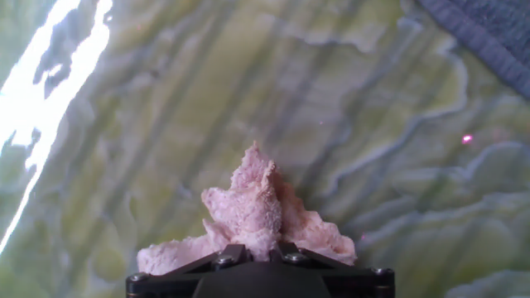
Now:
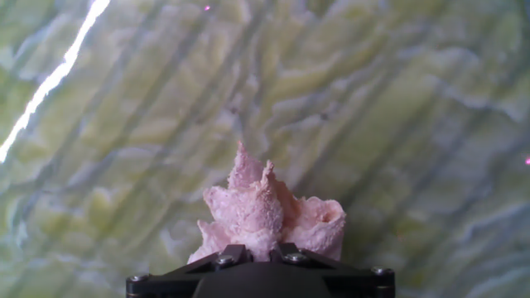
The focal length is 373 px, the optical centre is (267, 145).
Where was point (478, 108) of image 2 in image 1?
[320, 44]
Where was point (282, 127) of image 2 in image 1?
[112, 92]
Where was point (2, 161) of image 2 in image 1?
out of view
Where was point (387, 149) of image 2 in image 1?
[231, 102]
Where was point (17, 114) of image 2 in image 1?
out of view
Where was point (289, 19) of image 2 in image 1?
out of view
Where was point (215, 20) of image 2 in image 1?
out of view
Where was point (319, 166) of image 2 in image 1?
[159, 132]
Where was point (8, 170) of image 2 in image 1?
out of view
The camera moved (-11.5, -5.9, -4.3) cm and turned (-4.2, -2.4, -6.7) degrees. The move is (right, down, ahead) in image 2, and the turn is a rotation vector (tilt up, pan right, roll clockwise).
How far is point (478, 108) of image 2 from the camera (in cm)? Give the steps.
Match in image 1: (320, 44)
Lens distortion: small
Corrected for the turn = (320, 44) rotated by (4.2, 2.4, 6.7) degrees = (351, 21)
Parallax in x = 351 - 478 = -127 px
Pixels from centre = 351 - 267 = 84 px
Depth = (focal length · move right - pixels from centre · move ahead) / parallax = (373 · (-11.5) - 84 · (-4.3)) / (-127) = (-4289.5 - (-361.2)) / (-127) = -3928.3 / (-127) = 30.9 cm
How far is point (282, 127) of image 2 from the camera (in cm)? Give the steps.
Match in image 1: (112, 92)
Lens distortion: small
Corrected for the turn = (112, 92) rotated by (4.2, 2.4, 6.7) degrees = (137, 48)
Parallax in x = 137 - 282 = -145 px
Pixels from centre = 137 - 267 = -130 px
Depth = (focal length · move right - pixels from centre · move ahead) / parallax = (373 · (-11.5) - (-130) · (-4.3)) / (-145) = (-4289.5 - 559) / (-145) = -4848.5 / (-145) = 33.4 cm
